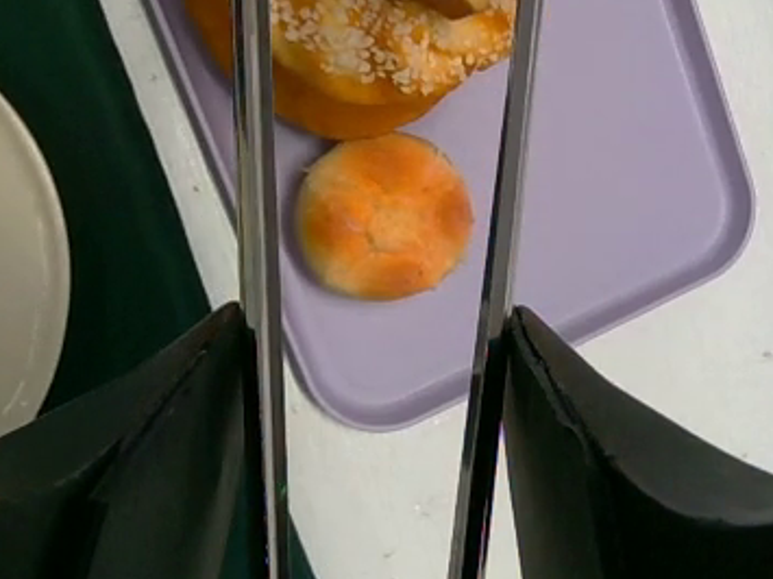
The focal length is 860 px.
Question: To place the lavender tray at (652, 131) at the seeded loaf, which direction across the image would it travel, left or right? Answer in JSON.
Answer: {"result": "left"}

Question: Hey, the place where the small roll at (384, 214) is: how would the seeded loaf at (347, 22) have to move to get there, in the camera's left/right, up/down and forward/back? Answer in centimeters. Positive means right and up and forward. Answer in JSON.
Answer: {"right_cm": 0.8, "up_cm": -5.4, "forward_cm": 6.9}

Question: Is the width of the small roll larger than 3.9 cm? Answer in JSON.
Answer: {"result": true}

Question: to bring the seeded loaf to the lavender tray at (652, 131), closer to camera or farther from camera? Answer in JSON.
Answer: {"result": "farther"}

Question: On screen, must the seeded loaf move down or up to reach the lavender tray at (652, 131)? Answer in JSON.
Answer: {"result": "down"}

